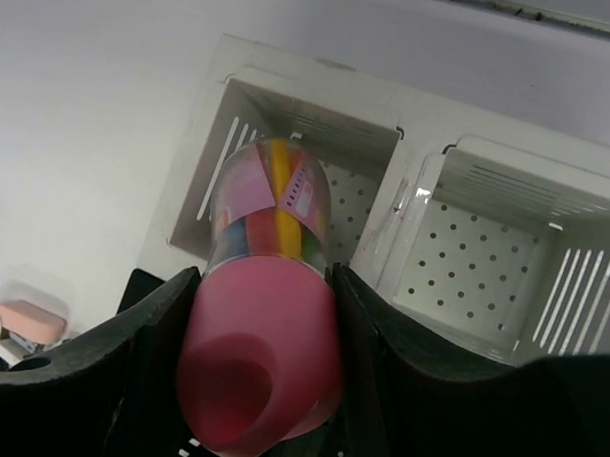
Compare the spot at pixel (75, 106) with the spot at pixel (504, 283): which one is closer to the camera? -> spot at pixel (504, 283)
How much further away from here is the spot at pixel (148, 100) than the spot at pixel (417, 101) in cm? -> 16.9
Depth of the spot at pixel (447, 347) from the viewer in cm? -> 8.3
distance camera the spot at pixel (124, 226)
Answer in cm. -> 34.2
